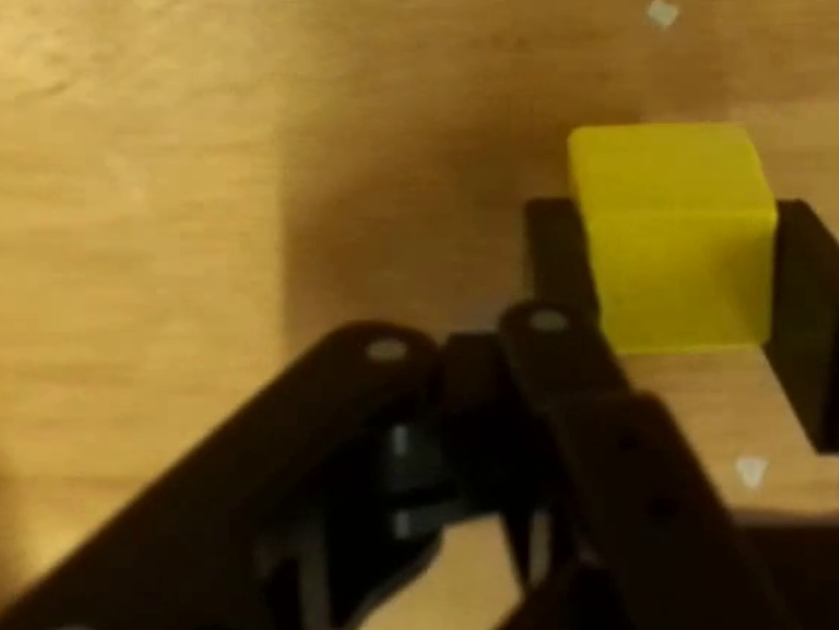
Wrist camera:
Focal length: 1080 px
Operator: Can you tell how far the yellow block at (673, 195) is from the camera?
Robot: approx. 0.157 m
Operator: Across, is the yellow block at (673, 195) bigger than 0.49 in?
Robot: yes
